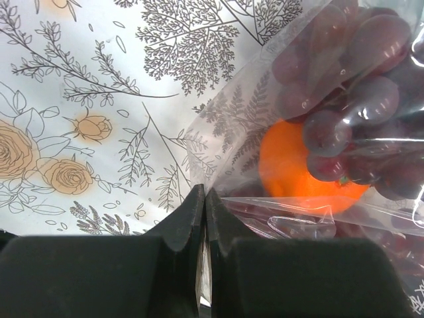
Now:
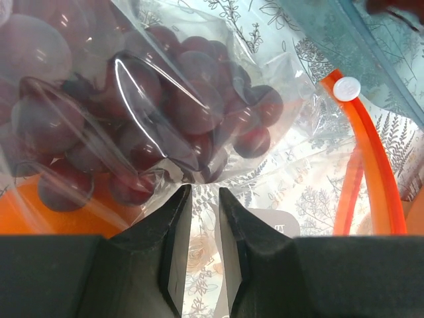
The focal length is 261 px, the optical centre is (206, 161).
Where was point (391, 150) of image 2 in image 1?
out of view
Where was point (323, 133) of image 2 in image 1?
out of view
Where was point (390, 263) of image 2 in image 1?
on the gripper
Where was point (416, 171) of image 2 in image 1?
out of view
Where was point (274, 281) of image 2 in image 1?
on the gripper
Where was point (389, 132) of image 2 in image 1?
out of view
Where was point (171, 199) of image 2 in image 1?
on the gripper
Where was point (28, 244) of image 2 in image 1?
on the gripper
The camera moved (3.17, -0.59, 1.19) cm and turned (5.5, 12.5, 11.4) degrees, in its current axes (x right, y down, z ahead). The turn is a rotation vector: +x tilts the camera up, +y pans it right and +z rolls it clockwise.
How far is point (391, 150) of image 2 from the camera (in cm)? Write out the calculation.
Match in image 1: out of view, so can't triangulate
Depth ~ 34.6 cm
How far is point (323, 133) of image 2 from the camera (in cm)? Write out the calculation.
Match in image 1: out of view, so can't triangulate
Depth ~ 26.4 cm
